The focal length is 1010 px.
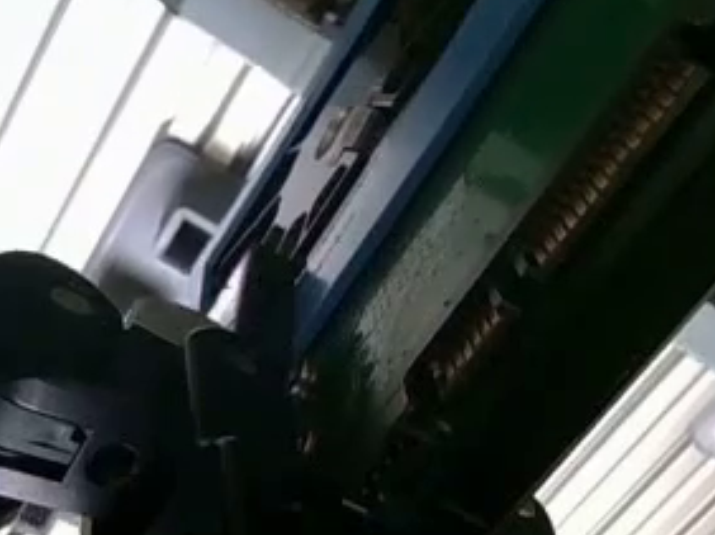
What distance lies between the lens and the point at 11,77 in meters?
0.44

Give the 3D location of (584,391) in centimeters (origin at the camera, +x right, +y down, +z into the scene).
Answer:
(2.4, 1.3, 10.8)

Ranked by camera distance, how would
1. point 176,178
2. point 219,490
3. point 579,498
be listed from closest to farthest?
point 219,490 → point 176,178 → point 579,498

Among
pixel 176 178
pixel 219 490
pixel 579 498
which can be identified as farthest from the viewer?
pixel 579 498

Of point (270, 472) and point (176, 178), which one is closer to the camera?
point (270, 472)

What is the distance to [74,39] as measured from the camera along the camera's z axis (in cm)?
43.6

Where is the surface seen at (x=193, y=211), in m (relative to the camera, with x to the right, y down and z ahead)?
(-0.070, -0.023, 0.432)

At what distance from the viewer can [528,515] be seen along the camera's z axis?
0.12m

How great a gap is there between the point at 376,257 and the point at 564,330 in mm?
34

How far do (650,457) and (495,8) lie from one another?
17.56 inches

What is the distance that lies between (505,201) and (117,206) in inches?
14.91

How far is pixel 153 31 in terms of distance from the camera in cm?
43.6

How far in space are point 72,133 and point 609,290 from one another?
385 mm

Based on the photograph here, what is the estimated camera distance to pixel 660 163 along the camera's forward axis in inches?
3.99

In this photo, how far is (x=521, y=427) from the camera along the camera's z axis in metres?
0.11

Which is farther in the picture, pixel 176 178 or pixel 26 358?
pixel 176 178

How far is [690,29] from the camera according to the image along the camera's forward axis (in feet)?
0.32

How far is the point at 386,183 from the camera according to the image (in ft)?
0.45

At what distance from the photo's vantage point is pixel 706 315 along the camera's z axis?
0.31 meters

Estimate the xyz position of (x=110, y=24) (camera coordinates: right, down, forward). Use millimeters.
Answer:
(-105, -102, 434)

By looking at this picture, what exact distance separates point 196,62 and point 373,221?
0.33 m

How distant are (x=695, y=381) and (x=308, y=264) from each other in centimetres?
40.8

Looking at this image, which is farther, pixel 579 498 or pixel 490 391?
pixel 579 498
